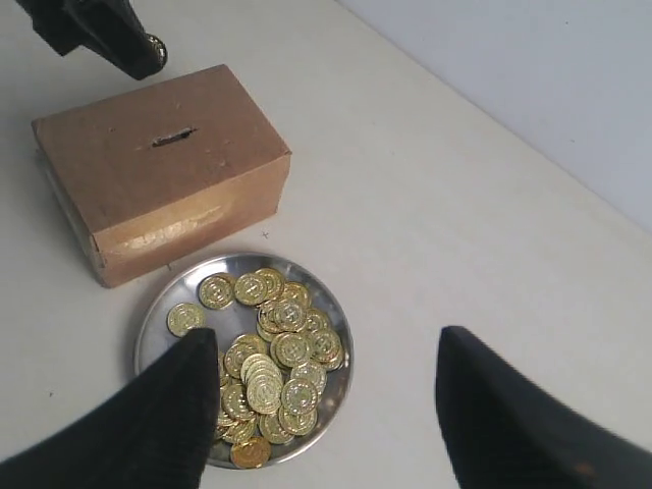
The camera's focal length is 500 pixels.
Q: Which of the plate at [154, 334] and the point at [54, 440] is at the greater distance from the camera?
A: plate at [154, 334]
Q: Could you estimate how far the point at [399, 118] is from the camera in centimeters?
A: 69.1
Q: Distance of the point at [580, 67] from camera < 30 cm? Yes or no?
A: no
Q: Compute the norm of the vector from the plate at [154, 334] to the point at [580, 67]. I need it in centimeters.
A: 55.9
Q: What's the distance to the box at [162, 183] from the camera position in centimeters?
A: 43.9
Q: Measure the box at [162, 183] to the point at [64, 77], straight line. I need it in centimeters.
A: 28.4
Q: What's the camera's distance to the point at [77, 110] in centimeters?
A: 46.3
